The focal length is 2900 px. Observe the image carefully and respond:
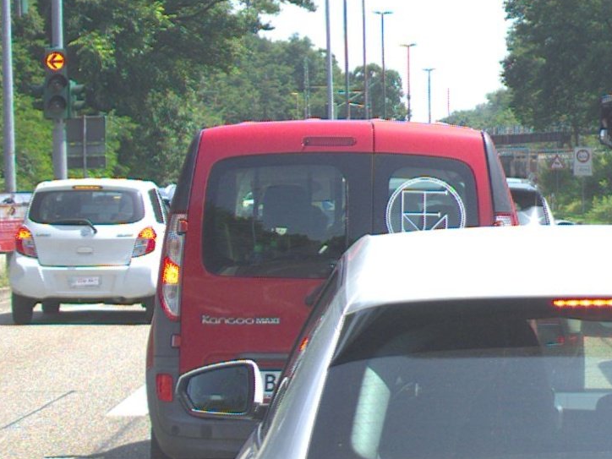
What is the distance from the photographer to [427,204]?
12664mm

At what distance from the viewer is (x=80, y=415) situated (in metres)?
18.8

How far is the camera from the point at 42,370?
2289cm

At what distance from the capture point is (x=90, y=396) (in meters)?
20.2

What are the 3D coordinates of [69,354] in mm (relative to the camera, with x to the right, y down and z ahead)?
(-2019, 1063, 25009)

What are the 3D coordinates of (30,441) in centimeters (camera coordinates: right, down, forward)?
(-159, 121, 1680)

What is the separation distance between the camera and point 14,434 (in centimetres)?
1734

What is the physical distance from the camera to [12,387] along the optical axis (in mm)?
21008

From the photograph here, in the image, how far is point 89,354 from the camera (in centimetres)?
2502

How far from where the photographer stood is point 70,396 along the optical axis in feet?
66.2

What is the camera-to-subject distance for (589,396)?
193 inches
